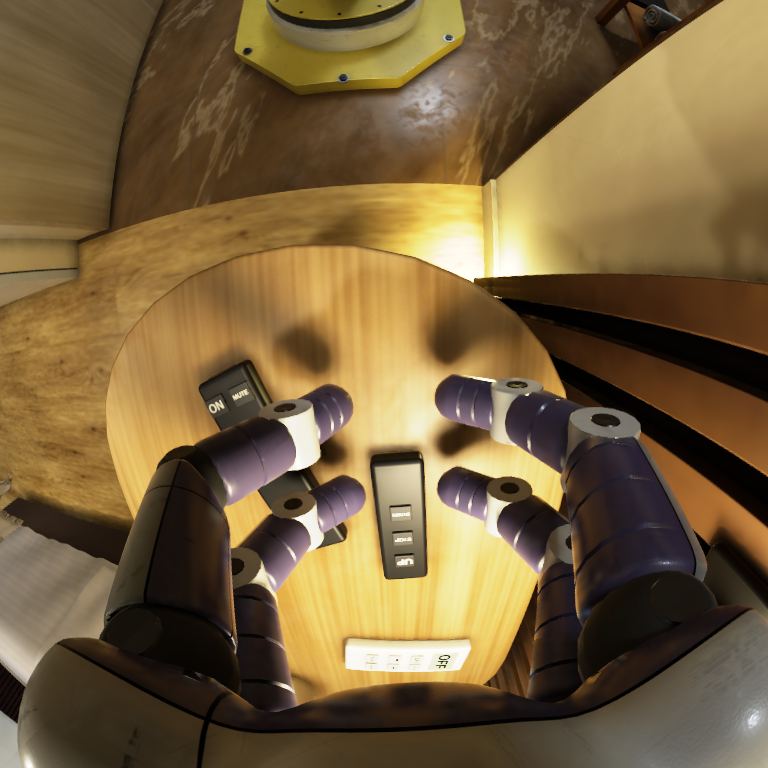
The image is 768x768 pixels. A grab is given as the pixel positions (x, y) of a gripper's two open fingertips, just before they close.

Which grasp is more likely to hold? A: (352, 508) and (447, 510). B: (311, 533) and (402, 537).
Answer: A

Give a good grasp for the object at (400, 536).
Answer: [[363, 520], [439, 514]]

